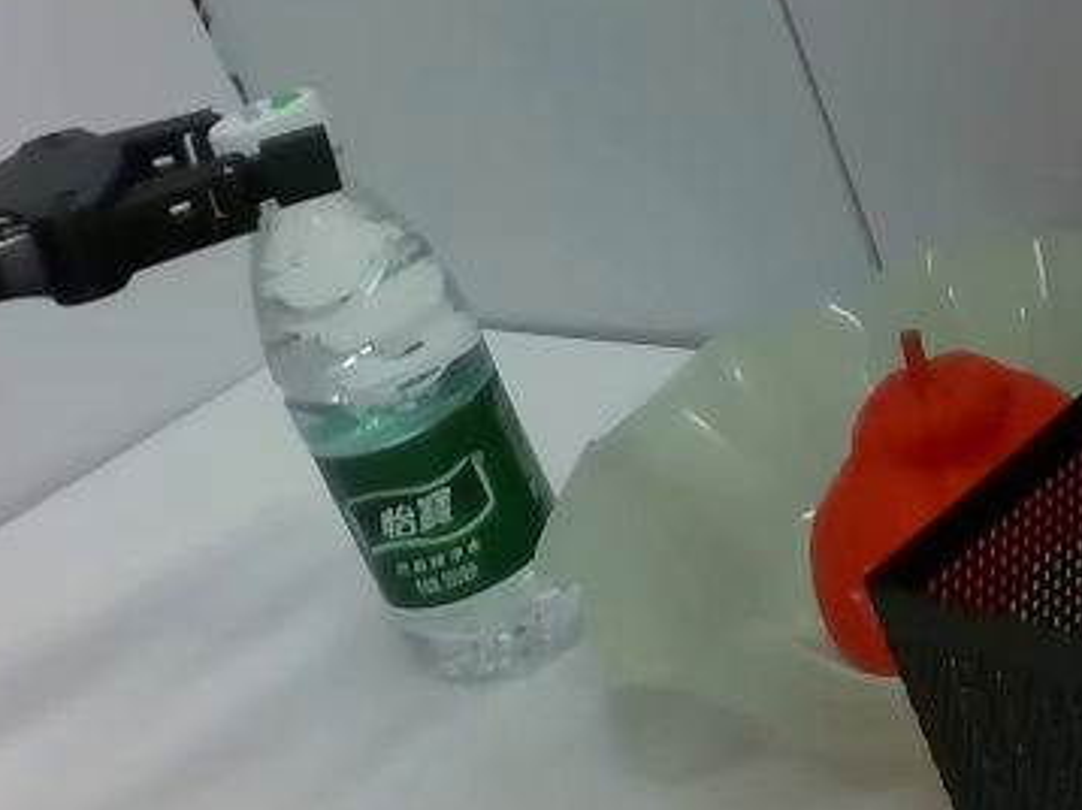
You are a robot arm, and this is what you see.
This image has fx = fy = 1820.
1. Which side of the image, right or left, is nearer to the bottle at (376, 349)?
left
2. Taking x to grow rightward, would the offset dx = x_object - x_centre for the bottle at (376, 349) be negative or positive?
negative
